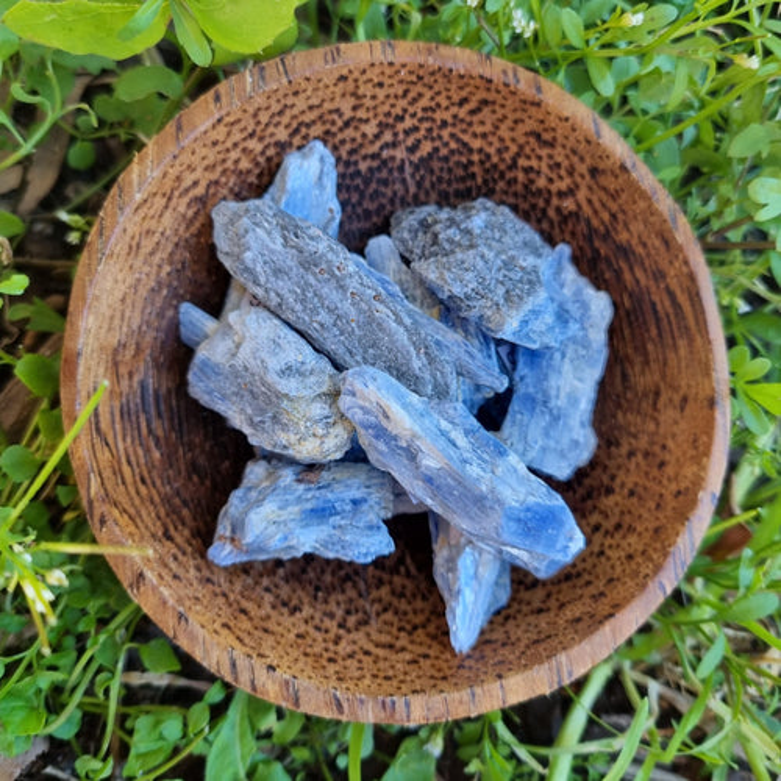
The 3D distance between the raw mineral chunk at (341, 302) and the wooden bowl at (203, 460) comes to 3.9 cm.
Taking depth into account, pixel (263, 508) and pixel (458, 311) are 4.9 cm apart.
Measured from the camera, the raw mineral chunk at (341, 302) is 20.9 cm away.
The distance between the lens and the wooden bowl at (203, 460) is 22.2 cm.
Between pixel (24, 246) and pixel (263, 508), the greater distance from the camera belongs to pixel (24, 246).
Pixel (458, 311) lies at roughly 22.0 cm from the camera.
